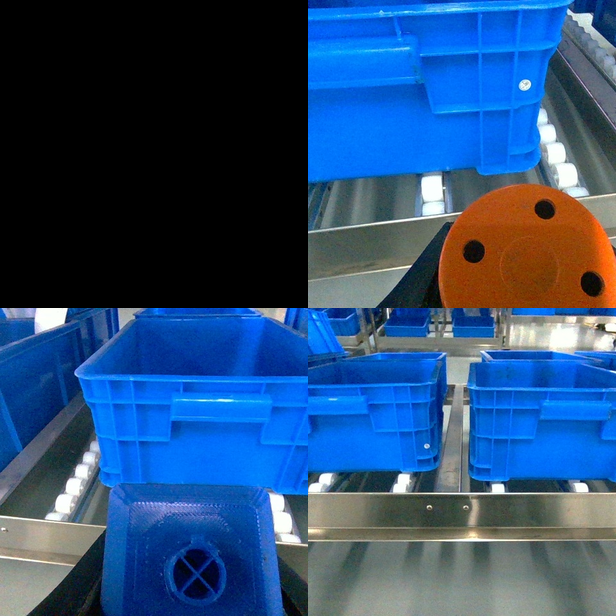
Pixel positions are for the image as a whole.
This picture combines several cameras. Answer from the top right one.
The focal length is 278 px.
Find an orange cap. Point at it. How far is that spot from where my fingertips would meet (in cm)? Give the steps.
Where the fingertips would meet: pixel (512, 234), depth: about 10.1 cm
Orange cap: pixel (529, 266), depth: about 6.6 cm
Ahead = object depth - fingertip depth = 6.6 - 10.1 = -3.5 cm
Right of the fingertips: about 0.1 cm
Down from the fingertips: about 0.0 cm
Straight-line distance = sqrt(ahead^2 + right^2 + down^2) = sqrt((-3.5)^2 + 0.1^2 + 0.0^2) = 3.5 cm
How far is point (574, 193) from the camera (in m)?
0.28
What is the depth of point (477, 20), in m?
0.18
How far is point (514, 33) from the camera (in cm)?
18.8
